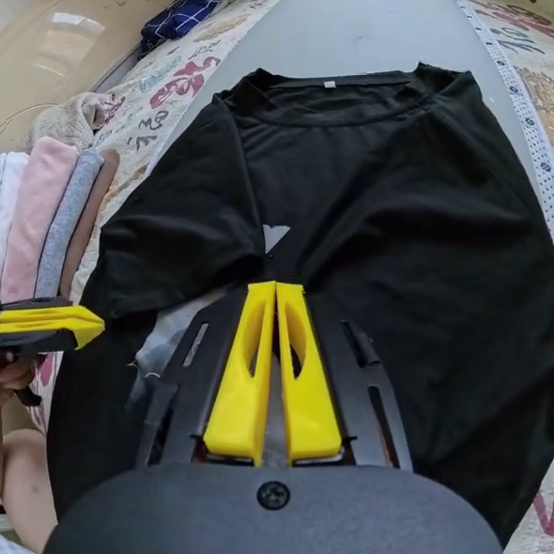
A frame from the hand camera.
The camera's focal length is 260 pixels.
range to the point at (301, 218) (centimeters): 22.3
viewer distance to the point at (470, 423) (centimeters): 11.6
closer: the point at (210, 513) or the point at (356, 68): point at (210, 513)
